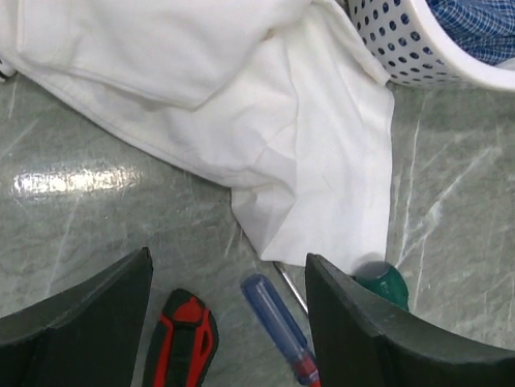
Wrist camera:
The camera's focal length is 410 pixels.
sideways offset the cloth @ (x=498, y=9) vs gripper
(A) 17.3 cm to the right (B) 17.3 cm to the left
A

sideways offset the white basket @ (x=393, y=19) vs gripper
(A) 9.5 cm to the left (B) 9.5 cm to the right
B

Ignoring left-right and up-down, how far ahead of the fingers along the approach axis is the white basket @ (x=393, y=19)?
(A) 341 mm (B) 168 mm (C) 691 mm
B

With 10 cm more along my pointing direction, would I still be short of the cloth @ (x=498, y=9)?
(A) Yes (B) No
A

